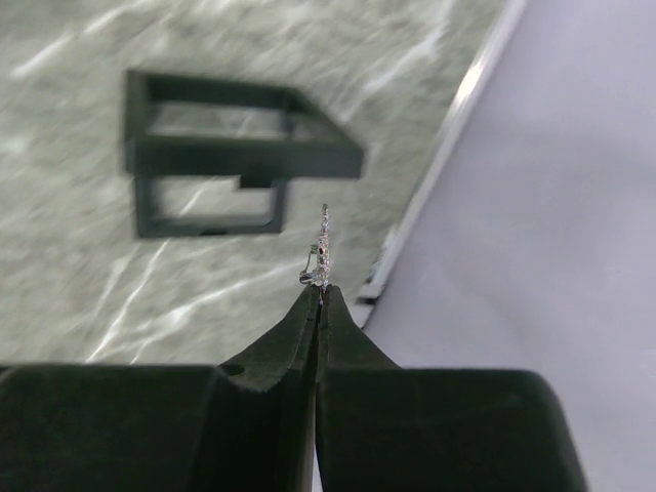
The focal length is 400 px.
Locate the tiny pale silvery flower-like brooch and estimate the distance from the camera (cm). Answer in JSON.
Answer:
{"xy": [323, 251], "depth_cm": 14.1}

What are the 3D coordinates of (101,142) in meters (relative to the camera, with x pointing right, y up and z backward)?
(-0.097, 0.042, -0.165)

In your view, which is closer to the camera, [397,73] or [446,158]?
[397,73]

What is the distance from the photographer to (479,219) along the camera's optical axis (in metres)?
0.259

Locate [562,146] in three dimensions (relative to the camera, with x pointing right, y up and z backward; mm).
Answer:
(124, 54, -220)

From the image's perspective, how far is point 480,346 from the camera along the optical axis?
0.818 ft

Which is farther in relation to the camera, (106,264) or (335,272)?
(335,272)

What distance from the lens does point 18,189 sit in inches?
6.37

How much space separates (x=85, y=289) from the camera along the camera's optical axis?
7.64 inches

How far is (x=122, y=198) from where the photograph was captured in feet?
0.590

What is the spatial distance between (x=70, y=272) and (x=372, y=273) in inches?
6.82

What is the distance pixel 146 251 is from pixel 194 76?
0.287 feet

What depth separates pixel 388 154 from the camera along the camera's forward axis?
0.735ft

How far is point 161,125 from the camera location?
170 millimetres

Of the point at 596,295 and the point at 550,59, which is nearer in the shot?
the point at 596,295

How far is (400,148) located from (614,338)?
0.142 meters

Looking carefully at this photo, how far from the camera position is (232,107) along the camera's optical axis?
17.1 cm

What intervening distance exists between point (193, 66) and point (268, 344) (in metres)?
0.129
